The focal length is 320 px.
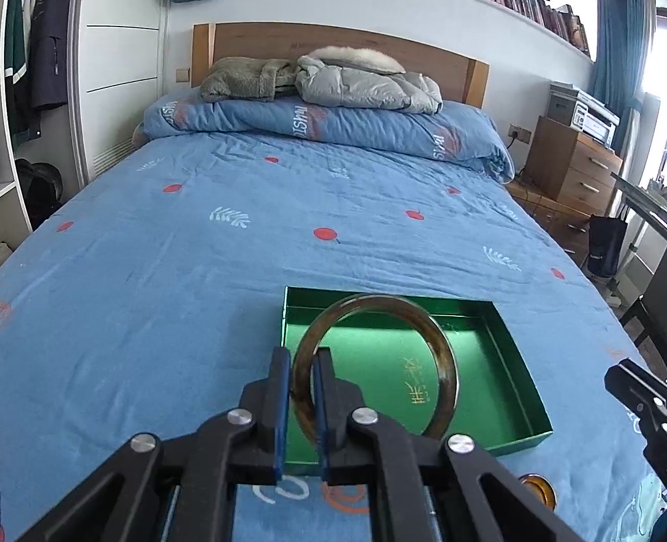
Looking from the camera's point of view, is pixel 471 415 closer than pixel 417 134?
Yes

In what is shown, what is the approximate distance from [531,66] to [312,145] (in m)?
1.492

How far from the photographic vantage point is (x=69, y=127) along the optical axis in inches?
32.22

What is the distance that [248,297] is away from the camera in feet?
1.303

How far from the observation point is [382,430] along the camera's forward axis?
70mm

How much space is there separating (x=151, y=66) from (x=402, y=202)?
4.989ft

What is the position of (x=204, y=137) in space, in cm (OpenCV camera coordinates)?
(-46.0, -49.0, 100.1)

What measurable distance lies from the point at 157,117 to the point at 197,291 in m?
0.972

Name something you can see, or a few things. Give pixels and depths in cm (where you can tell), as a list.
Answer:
- shallow green rectangular tray (519, 373): 33.2 cm
- large dark-brown mottled bangle (376, 368)

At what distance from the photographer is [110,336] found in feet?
0.988

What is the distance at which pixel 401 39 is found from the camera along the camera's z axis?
1.232 m

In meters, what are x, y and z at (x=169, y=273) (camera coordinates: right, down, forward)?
(-0.235, 0.003, 0.409)

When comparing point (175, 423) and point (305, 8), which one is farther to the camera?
point (305, 8)

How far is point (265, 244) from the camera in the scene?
1.643ft

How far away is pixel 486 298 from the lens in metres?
0.488

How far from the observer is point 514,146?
1.603m

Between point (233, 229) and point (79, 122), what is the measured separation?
3.286 ft

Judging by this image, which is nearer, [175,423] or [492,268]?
[175,423]
